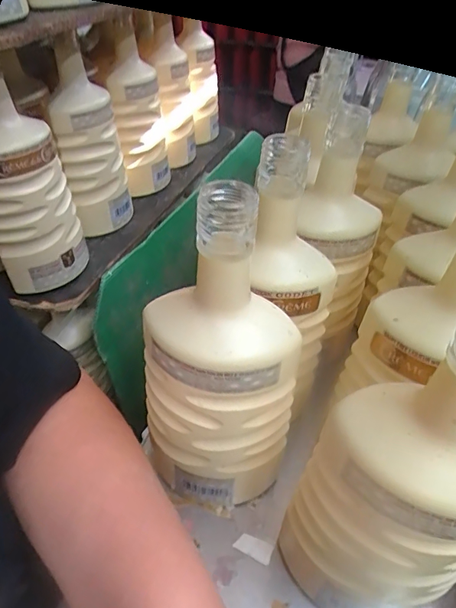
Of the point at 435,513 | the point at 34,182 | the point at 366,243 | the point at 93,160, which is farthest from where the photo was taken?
the point at 93,160

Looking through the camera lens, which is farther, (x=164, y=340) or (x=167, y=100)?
(x=167, y=100)

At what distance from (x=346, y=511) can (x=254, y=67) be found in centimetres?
150.6

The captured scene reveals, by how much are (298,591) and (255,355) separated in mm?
187

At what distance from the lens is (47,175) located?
1.430 feet

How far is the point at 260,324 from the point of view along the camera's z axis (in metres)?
0.252

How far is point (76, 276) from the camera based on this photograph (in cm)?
52.1

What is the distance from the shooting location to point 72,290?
507mm

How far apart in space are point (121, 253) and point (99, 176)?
9.8cm

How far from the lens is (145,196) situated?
25.90 inches

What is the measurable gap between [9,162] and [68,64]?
146 mm

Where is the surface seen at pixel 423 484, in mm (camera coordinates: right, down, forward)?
(85, 79, 191)

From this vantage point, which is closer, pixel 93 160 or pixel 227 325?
pixel 227 325

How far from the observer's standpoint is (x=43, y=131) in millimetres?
438

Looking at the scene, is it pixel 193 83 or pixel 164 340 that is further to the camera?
pixel 193 83

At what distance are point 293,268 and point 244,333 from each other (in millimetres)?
70

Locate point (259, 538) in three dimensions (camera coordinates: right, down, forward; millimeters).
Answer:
(24, 179, 333)

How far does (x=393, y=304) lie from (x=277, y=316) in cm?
7.8

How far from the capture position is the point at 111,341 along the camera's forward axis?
0.544 meters

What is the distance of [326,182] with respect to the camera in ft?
1.128

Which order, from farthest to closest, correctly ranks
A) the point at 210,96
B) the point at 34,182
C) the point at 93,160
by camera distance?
the point at 210,96 > the point at 93,160 > the point at 34,182

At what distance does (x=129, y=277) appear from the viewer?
0.562 m

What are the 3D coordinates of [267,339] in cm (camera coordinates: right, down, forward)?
(2.3, 2.0, 25.1)
